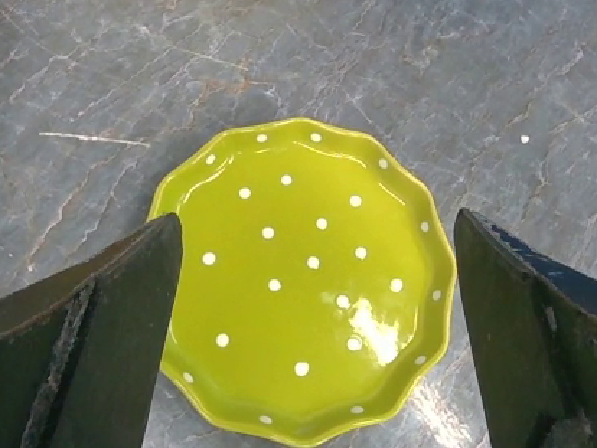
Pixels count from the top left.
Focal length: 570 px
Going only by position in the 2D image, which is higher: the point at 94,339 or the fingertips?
The fingertips are higher in the 2D image.
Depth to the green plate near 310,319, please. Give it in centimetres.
I'd say 34.3 centimetres.
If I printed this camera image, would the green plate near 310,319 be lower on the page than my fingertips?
Yes.
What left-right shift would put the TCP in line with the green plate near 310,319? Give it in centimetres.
Roughly 0.6 centimetres to the left.
